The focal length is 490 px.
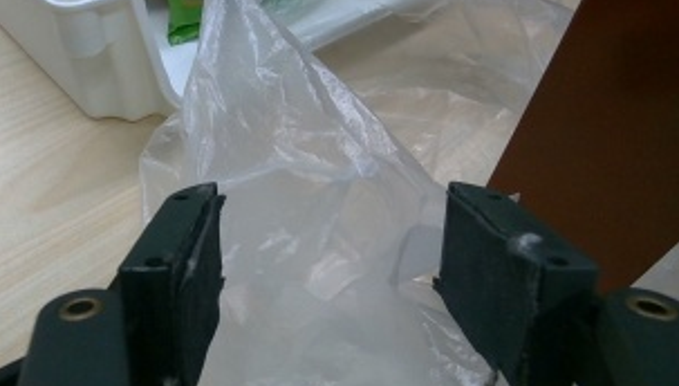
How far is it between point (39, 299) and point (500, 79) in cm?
27.1

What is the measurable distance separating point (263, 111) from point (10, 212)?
0.15 metres

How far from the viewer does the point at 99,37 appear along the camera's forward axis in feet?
0.64

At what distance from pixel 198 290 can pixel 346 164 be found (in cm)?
5.8

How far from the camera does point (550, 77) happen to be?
0.435 ft

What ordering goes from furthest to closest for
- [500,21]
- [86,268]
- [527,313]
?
[500,21] > [86,268] > [527,313]

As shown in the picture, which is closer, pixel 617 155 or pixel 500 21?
pixel 617 155

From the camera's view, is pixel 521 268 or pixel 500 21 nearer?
pixel 521 268

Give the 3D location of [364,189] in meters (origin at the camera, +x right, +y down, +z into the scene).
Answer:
(0.006, -0.001, 0.124)

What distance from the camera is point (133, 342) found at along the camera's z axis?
0.227ft

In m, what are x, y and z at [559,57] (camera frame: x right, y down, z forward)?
(0.055, -0.035, 0.129)

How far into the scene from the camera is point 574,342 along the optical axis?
73 mm

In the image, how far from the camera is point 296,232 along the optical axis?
123mm

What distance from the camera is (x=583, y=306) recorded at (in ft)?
0.24

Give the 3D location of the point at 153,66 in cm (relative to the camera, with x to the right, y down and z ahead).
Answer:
(-8.6, -5.9, 21.7)

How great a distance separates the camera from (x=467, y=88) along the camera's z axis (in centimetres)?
31.0

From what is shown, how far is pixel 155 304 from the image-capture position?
6.8cm

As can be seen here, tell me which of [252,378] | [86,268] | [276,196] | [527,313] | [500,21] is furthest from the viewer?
[500,21]

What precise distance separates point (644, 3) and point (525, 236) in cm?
6.8

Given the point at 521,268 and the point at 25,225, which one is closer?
the point at 521,268

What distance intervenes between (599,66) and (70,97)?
0.25 metres

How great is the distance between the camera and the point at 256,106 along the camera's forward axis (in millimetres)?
131

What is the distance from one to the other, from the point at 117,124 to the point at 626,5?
0.751ft
